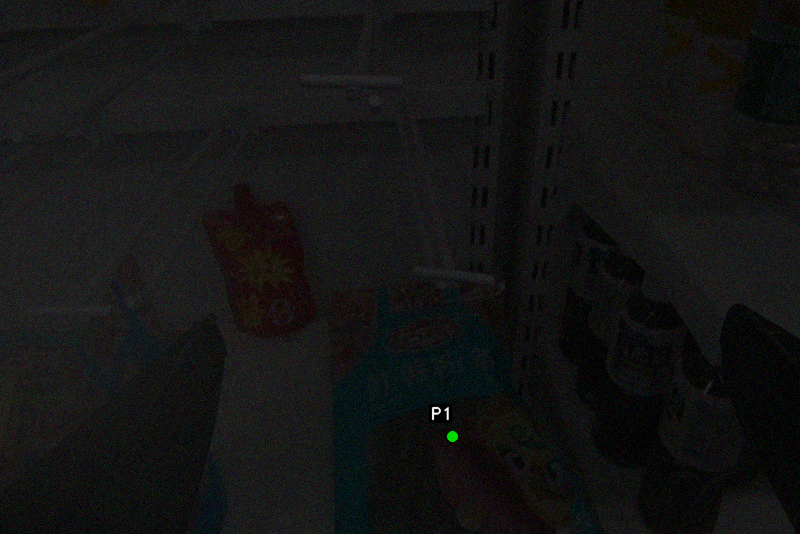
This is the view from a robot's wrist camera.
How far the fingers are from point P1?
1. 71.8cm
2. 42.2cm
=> 2. 42.2cm
